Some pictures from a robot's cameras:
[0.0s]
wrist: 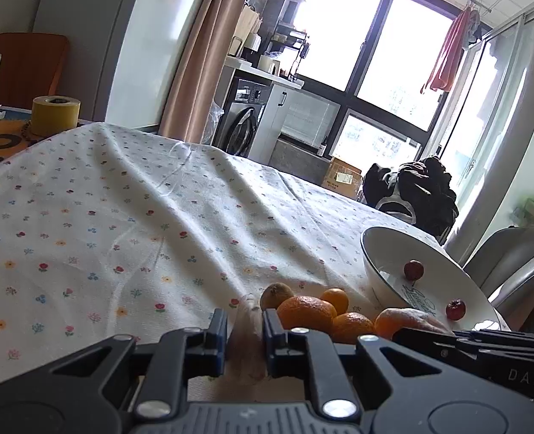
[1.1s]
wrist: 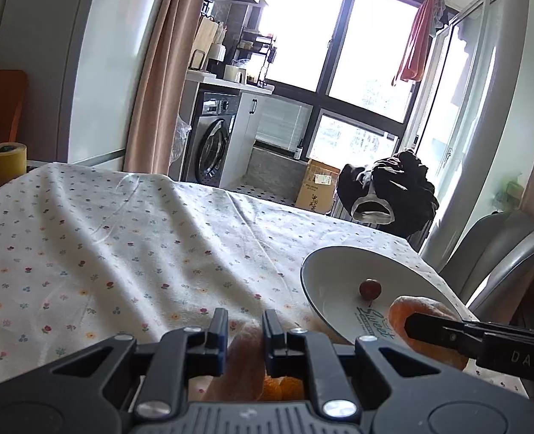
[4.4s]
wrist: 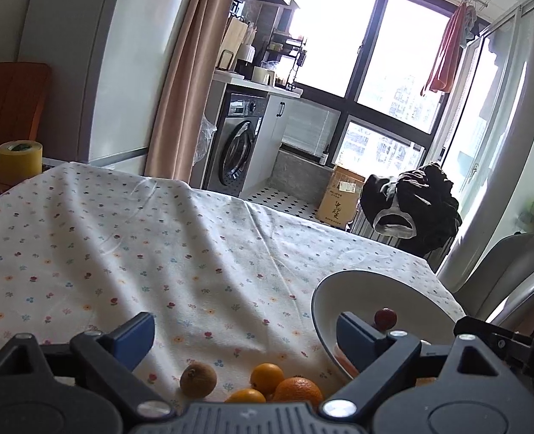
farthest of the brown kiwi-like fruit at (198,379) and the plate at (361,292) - the plate
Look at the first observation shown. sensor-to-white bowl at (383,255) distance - 36.7 cm
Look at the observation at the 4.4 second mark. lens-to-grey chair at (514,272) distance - 90.2 cm
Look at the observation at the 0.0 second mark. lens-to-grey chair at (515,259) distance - 94.2 cm
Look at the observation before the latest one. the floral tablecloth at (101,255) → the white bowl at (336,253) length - 26.2 cm
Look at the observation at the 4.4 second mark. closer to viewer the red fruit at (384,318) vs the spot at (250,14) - the red fruit at (384,318)
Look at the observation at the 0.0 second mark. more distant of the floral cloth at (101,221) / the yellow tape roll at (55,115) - the yellow tape roll
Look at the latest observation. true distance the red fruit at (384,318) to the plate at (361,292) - 4.4 cm
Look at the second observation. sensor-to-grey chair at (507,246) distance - 92.7 cm
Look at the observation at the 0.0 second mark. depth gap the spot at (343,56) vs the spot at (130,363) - 251.2 cm
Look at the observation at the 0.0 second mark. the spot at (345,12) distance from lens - 242.6 cm
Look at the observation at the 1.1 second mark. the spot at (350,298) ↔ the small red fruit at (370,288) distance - 2.5 cm
